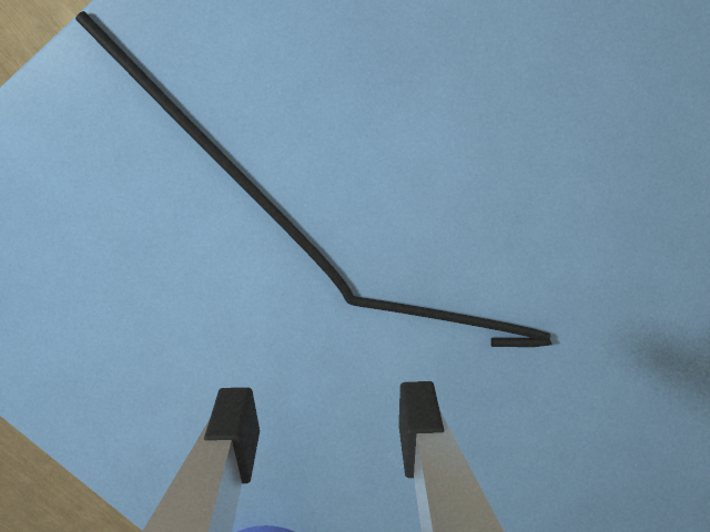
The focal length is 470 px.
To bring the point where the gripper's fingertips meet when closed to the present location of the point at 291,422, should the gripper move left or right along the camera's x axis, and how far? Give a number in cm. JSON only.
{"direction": "left", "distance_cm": 4.0}

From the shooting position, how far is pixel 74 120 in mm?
270

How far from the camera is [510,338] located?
321mm

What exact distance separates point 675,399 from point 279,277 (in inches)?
11.78

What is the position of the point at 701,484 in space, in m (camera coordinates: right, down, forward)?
(0.276, 0.175, 0.377)

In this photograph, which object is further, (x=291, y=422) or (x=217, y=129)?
(x=291, y=422)

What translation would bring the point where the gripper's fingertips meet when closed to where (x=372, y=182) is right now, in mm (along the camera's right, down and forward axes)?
(18, -91, 146)

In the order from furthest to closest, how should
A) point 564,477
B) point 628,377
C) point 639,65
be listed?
point 564,477 > point 628,377 > point 639,65

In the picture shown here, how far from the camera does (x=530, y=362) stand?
33.3 centimetres

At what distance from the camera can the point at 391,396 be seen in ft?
1.129

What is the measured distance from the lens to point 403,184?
0.933 ft

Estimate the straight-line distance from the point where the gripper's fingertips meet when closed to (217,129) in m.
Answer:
0.194

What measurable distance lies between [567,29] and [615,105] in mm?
51

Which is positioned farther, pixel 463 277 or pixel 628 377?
pixel 628 377

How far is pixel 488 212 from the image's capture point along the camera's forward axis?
29.1 centimetres

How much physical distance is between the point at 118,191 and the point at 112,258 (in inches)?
1.80

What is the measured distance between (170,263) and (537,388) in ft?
0.882

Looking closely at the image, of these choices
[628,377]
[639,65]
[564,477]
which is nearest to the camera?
[639,65]

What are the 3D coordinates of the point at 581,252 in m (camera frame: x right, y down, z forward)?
(0.144, -0.009, 0.301)

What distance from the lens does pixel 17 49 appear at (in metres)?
1.075

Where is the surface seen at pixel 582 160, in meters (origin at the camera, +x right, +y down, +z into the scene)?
(0.134, -0.062, 0.279)

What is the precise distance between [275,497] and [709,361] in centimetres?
33.9

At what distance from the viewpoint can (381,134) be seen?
0.273 meters

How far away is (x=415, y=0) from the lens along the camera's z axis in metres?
0.247

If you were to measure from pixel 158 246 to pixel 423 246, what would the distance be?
6.62 inches

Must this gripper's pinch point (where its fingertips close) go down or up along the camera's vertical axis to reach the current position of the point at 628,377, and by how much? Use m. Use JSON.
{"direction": "down", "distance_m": 0.038}
